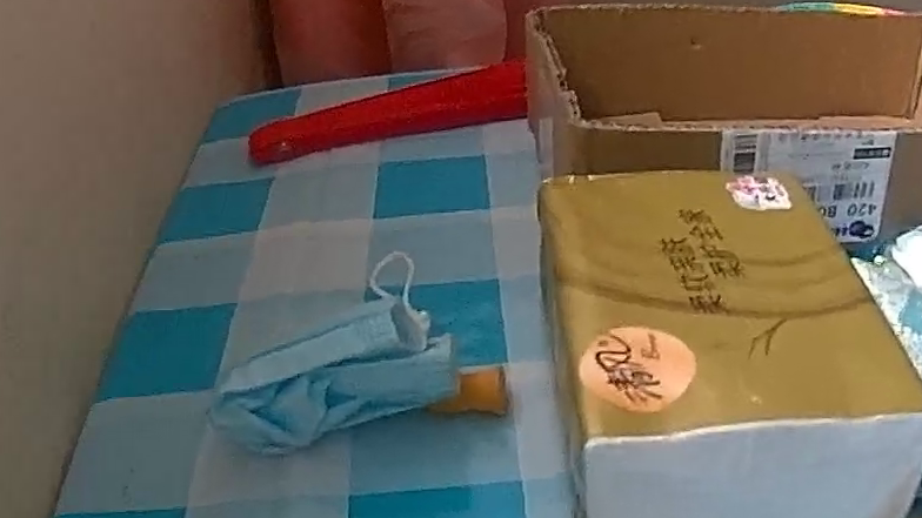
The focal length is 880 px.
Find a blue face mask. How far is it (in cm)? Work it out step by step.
Pixel: (375, 360)
Edges: (216, 427), (428, 320)
Apparent size = √((428 − 216)² + (427 − 320)²) = 237 px
True size ≈ 7.9 cm
Depth = focal length × true size ÷ apparent size = 880 × 7.9 ÷ 237 = 29.3 cm
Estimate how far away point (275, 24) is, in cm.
63.7
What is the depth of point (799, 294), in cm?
24.6
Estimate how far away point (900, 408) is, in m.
0.212
